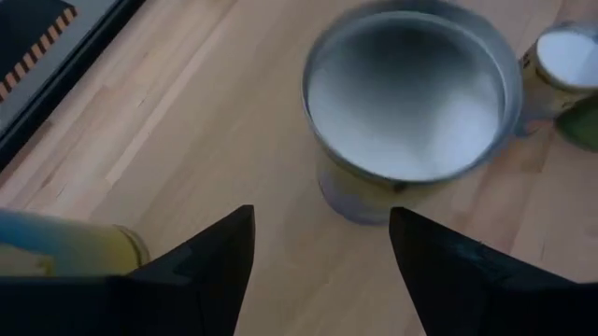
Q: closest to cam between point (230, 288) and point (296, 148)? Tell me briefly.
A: Point (230, 288), it seems.
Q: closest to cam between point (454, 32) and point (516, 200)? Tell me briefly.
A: Point (454, 32), it seems.
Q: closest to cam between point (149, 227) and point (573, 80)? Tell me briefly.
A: Point (149, 227), it seems.
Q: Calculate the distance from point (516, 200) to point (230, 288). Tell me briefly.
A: They're about 13.4 inches apart.
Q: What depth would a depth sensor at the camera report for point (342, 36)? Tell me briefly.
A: Close to 4.0 inches.
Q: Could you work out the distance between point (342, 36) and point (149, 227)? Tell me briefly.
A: Just about 6.4 inches.
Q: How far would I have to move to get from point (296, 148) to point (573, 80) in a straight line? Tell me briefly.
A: Roughly 9.6 inches.
